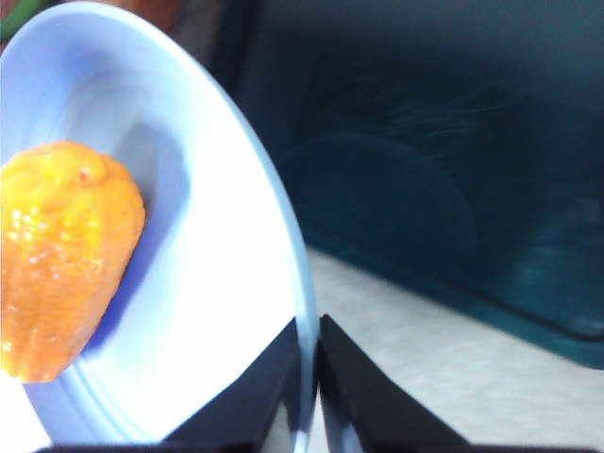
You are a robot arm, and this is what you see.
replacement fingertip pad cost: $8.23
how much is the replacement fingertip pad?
$8.23

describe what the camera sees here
A pale blue plate holding a shiny orange lump is close to the camera, with a dark tray on a light surface behind it and dark gripper tips at the bottom.

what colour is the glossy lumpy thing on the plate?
orange, with yellowish patches

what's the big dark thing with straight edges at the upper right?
It looks like a tray or shallow bin.

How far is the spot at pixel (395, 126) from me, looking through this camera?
0.222 meters

